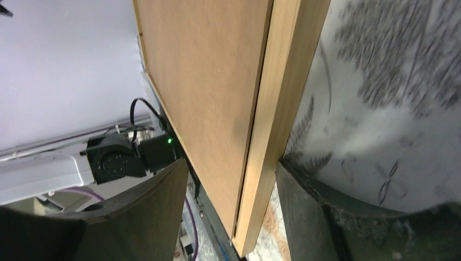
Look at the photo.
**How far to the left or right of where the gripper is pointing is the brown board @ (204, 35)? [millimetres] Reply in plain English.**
The left/right gap between the gripper fingers and the brown board @ (204, 35) measures 21 mm to the left.

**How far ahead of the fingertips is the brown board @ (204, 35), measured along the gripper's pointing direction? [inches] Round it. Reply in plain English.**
The approach-axis offset between the TCP and the brown board @ (204, 35) is 3 in.

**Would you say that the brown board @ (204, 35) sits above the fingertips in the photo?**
Yes.

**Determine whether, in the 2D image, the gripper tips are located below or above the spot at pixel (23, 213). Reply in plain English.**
The gripper tips appear above the spot at pixel (23, 213) in the 2D image.

